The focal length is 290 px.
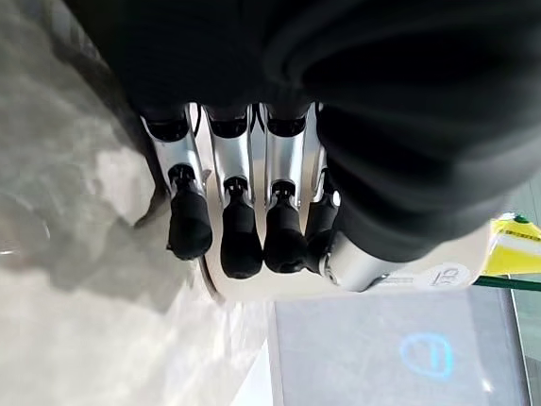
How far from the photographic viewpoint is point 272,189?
0.479 feet

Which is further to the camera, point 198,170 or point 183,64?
point 198,170

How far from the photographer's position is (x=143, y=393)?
107 millimetres

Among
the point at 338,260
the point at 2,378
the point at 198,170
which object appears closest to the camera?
the point at 2,378

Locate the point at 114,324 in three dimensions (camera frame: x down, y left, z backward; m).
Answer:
(0.040, 0.052, -0.095)

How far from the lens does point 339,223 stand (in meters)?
0.096

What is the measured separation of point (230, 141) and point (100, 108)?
5.2 centimetres

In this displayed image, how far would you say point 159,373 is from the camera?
11.8 cm

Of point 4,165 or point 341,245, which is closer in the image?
point 4,165

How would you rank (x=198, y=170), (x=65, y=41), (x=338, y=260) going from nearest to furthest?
(x=65, y=41) < (x=338, y=260) < (x=198, y=170)

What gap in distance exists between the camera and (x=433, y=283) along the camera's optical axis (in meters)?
0.169

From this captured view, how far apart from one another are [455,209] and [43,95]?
0.330 ft

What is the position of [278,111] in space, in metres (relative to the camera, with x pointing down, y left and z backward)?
(-0.033, -0.003, -0.112)

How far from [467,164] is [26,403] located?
0.105 metres

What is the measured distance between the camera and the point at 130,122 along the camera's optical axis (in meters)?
0.113

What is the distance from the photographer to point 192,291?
16.1cm

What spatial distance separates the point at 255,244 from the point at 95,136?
75mm

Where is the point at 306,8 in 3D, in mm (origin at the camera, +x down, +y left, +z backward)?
(-30, -6, -49)

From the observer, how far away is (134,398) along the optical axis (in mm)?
101

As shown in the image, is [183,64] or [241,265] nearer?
[183,64]

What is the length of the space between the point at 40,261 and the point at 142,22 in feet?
0.196

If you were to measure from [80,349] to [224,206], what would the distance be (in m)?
0.087

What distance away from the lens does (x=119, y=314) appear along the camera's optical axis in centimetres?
9.8
